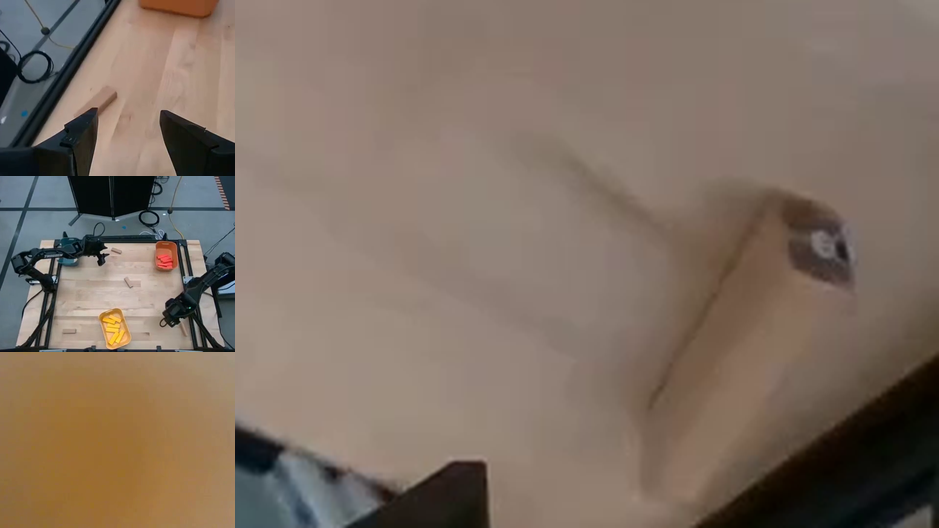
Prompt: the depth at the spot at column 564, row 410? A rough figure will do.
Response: 24 centimeters.

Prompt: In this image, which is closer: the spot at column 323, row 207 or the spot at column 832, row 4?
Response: The spot at column 832, row 4.

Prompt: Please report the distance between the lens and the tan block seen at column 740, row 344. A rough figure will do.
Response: 20 centimeters.

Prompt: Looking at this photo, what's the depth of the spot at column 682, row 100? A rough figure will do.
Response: 18 centimeters.

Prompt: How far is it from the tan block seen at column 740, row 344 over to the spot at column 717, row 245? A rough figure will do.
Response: 2 centimeters.

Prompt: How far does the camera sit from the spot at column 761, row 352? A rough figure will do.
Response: 20 centimeters.

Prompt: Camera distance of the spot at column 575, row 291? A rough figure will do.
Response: 21 centimeters.

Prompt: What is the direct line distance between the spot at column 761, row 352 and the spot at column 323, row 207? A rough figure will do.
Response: 10 centimeters.

